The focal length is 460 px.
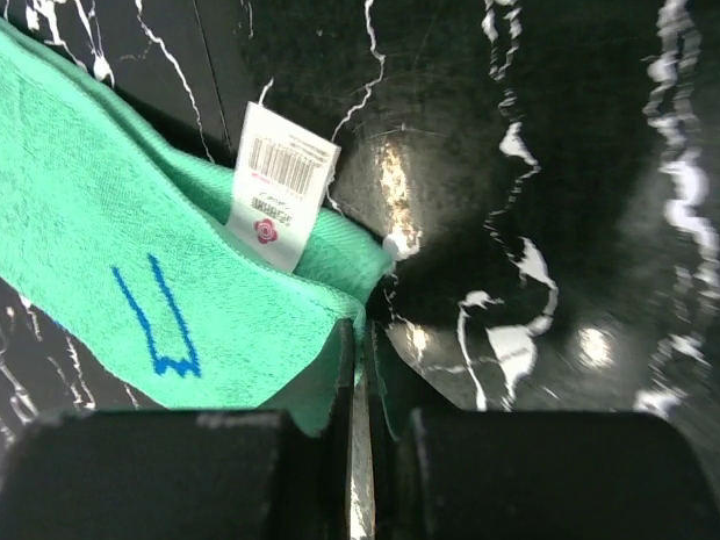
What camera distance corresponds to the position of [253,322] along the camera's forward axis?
0.169 metres

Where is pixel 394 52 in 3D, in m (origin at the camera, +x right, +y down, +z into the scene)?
(0.009, -0.058, 0.121)

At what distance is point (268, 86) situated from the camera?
139 mm

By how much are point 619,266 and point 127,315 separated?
0.623ft

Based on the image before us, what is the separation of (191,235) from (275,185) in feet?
0.136

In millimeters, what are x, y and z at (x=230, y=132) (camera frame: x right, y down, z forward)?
(-43, -46, 151)

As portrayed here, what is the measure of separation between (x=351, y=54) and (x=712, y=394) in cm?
13.6

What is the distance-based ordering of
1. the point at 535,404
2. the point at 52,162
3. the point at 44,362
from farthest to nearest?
1. the point at 44,362
2. the point at 52,162
3. the point at 535,404

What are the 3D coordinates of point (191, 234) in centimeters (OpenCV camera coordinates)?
(-6.1, -1.3, 16.4)

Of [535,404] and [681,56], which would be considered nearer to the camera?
[681,56]

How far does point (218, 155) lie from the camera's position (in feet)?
0.513

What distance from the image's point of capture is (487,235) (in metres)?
0.130

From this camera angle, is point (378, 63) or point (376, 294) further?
point (376, 294)

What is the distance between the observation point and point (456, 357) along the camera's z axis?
0.491ft

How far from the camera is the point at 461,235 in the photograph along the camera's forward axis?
13.3cm

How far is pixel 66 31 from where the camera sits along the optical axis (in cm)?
16.2

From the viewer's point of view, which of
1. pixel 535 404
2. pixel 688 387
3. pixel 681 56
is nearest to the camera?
pixel 681 56

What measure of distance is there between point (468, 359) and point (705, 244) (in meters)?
0.072

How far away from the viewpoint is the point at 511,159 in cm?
12.0

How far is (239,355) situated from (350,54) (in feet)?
0.383

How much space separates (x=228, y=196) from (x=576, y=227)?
0.109 metres

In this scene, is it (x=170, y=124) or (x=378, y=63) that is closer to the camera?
(x=378, y=63)

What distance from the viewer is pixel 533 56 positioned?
0.109 meters
